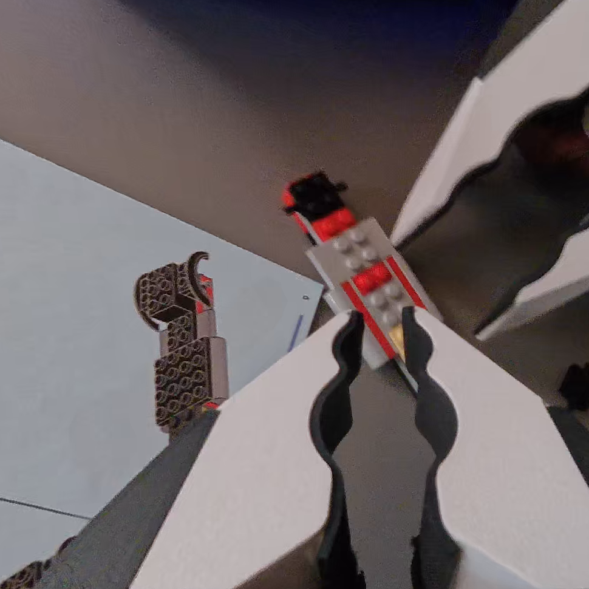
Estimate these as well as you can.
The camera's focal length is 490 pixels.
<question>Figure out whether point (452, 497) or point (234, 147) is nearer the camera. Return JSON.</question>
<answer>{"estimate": "point (452, 497)"}</answer>
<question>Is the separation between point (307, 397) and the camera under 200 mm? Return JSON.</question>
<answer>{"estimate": true}</answer>
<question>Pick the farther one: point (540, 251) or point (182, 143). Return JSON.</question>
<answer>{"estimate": "point (540, 251)"}</answer>
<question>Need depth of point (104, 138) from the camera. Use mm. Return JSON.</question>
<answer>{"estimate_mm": 186}</answer>
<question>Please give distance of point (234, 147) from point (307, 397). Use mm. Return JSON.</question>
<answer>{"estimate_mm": 126}</answer>
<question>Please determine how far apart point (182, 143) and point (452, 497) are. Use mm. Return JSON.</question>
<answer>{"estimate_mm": 160}</answer>
